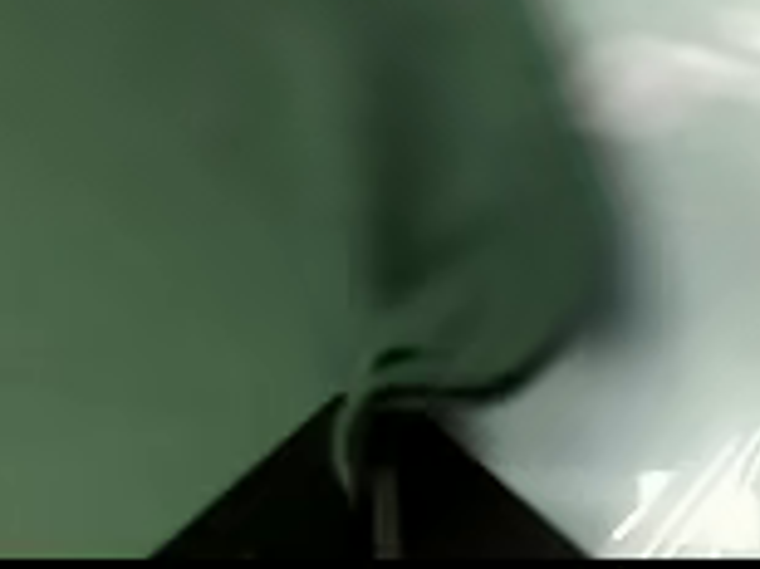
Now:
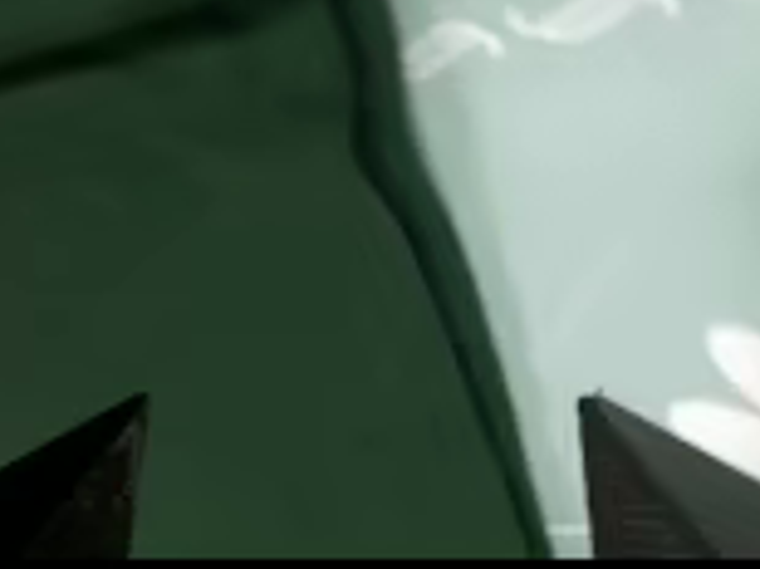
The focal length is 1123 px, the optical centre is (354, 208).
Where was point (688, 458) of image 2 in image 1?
on the gripper
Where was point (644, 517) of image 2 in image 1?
on the gripper
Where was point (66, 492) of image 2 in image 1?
on the gripper
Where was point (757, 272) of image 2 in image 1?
out of view
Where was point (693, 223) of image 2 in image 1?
out of view
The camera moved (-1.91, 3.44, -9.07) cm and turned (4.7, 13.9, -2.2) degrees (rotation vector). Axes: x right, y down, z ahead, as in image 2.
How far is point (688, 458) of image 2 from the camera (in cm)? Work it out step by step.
Match in image 1: it moves with the camera, so can't triangulate
Depth ≈ 16.5 cm
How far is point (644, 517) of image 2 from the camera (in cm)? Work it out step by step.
Match in image 1: it moves with the camera, so can't triangulate
Depth ≈ 16.6 cm
